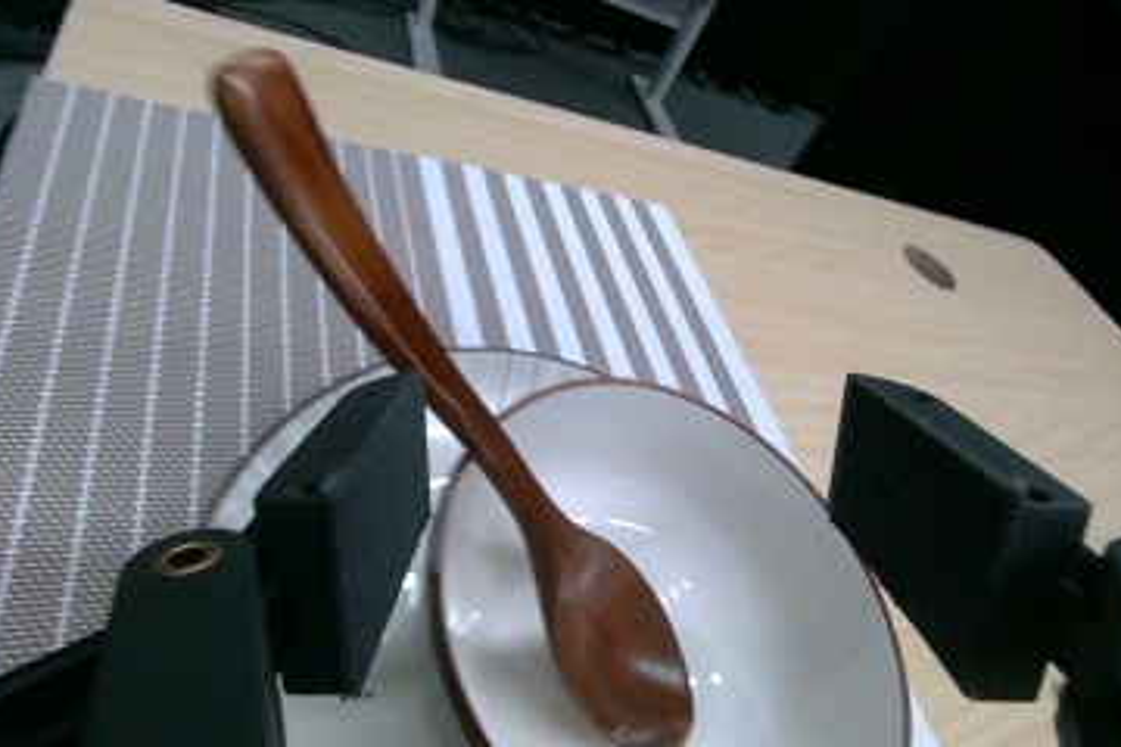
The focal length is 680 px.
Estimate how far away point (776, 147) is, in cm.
241.2
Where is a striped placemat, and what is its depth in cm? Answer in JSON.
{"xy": [147, 328], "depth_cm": 21.9}
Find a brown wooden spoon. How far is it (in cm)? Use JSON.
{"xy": [611, 639], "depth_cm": 15.8}
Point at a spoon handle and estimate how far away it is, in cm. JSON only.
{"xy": [263, 107], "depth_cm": 10.9}
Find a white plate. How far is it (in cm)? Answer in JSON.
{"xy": [661, 474], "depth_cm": 19.2}
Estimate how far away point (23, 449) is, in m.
0.18
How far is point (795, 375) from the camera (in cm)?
35.2
